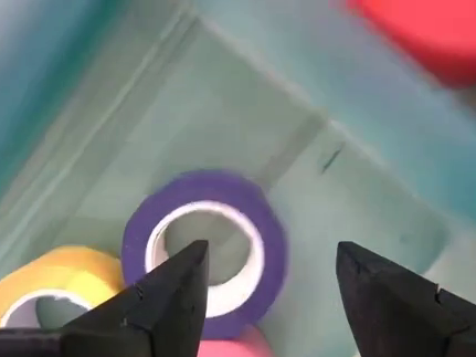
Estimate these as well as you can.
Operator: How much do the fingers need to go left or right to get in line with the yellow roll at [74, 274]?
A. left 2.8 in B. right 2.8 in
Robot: A
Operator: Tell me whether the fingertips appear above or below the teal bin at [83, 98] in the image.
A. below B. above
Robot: A
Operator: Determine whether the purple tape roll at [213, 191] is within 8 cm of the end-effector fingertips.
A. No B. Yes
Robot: B
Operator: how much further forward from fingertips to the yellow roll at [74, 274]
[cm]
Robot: 1.7 cm.
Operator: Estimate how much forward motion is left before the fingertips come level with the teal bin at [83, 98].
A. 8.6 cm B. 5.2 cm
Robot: B
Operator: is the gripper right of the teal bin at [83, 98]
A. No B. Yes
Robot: B
